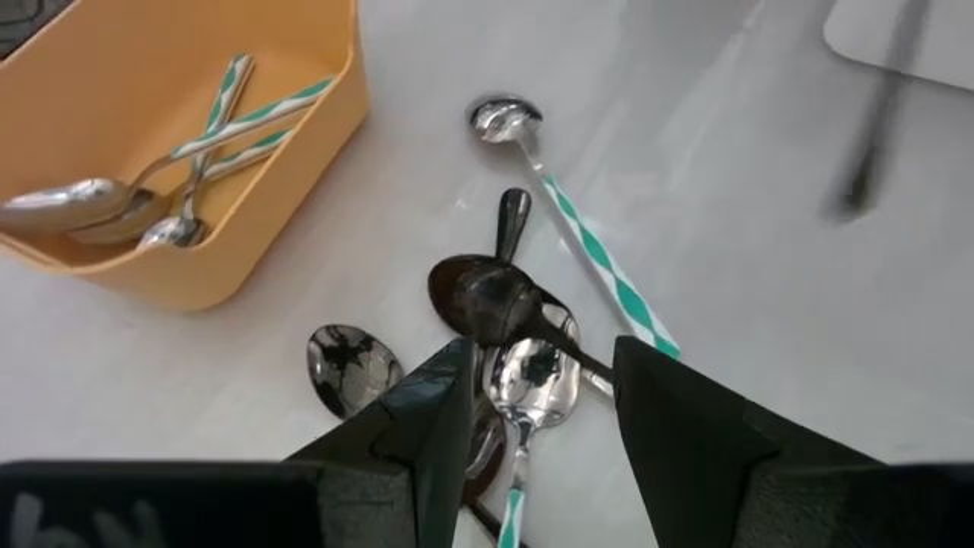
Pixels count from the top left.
<question>If this photo were flipped horizontally, would the teal-and-white striped handle @ column 647, row 328 appear on the left or right side of the gripper?
Options: left | right</question>
<answer>left</answer>
<question>After turning this image a quarter turn counterclockwise, is the teal-and-white patterned handle @ column 238, row 157 below or above the teal-and-white striped handle @ column 647, row 328?
Options: above | below</question>
<answer>below</answer>
<question>Approaching the black spoon @ column 484, row 296 to sweep it apart from the teal-and-white patterned handle @ column 238, row 157: come at it from the right or left, in camera terms?
Options: left | right</question>
<answer>left</answer>
<question>If the gripper ignored the item closer to the image's bottom edge, which of the teal-and-white patterned handle @ column 238, row 157 or the teal-and-white striped handle @ column 647, row 328 would it pick?
Options: the teal-and-white striped handle | the teal-and-white patterned handle</question>
<answer>the teal-and-white patterned handle</answer>
